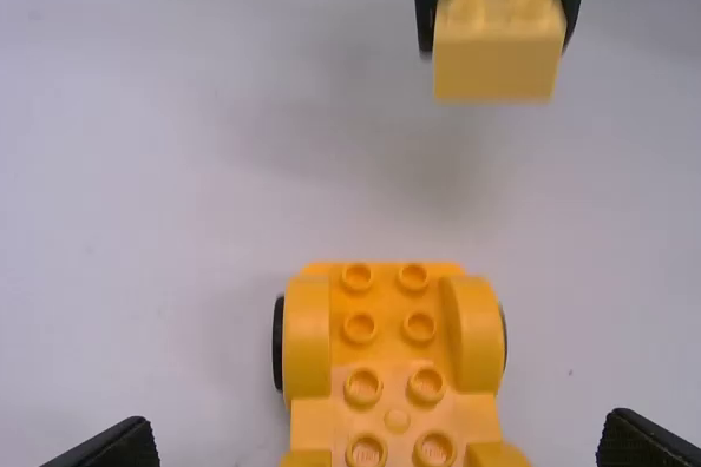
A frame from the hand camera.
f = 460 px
horizontal and vertical TCP correction for the small yellow block at x=498, y=37: Right 0.031 metres, then up 0.075 metres
camera-to-small yellow block at x=498, y=37 distance: 0.117 metres
